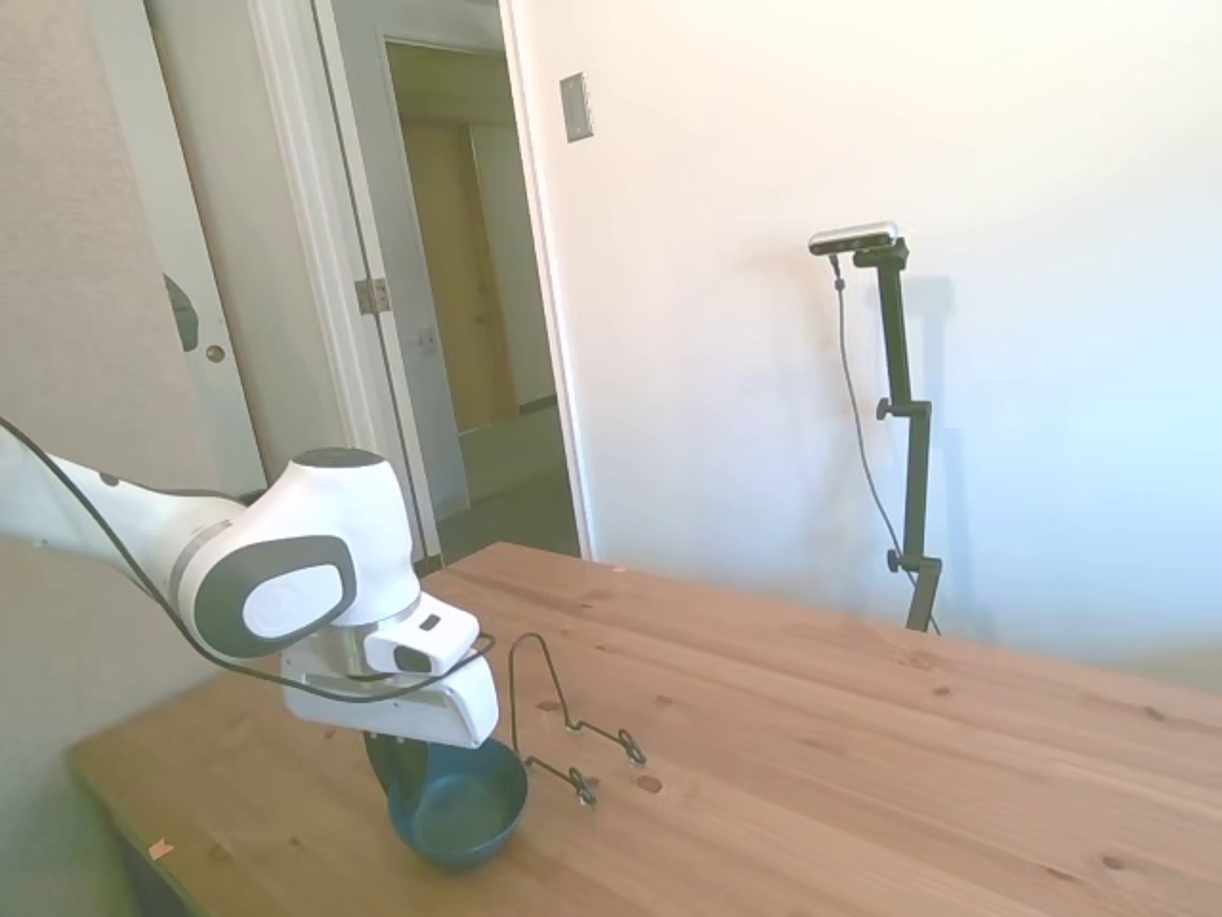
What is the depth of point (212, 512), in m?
0.572
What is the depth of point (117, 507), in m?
0.551
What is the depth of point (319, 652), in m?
0.652
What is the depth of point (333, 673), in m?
0.656
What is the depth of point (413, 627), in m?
0.613
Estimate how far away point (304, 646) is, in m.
0.660
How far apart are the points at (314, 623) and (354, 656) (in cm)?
7.5
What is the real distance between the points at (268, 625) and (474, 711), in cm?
18.1
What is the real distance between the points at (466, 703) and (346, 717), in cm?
13.0
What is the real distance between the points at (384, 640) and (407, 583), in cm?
4.9
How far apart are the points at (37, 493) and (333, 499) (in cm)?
18.6
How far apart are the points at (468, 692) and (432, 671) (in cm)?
3.5
